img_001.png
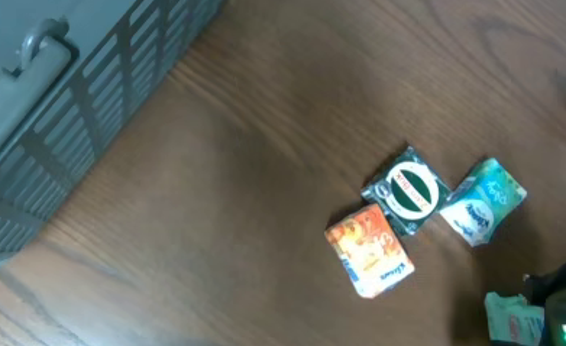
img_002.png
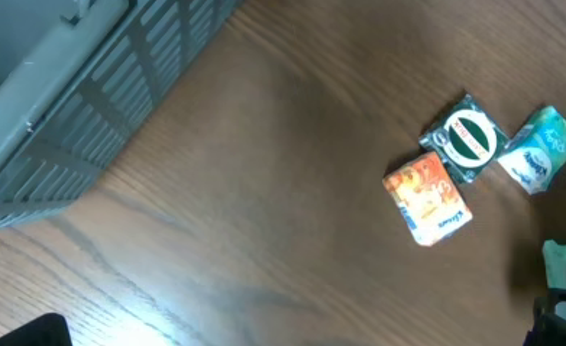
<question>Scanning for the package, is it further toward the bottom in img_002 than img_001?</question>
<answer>no</answer>
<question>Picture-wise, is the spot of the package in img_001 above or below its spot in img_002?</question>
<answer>below</answer>
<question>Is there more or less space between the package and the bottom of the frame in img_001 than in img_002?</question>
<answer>less</answer>
